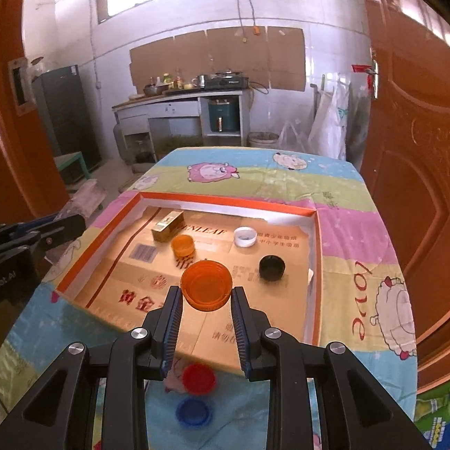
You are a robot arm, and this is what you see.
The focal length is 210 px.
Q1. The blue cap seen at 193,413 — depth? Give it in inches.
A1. 5.5 inches

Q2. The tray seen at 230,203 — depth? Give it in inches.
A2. 12.7 inches

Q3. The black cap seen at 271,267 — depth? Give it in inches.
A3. 9.2 inches

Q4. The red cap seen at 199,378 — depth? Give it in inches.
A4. 6.4 inches

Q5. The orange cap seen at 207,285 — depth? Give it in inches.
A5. 4.9 inches

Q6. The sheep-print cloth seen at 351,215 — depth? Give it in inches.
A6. 12.5 inches

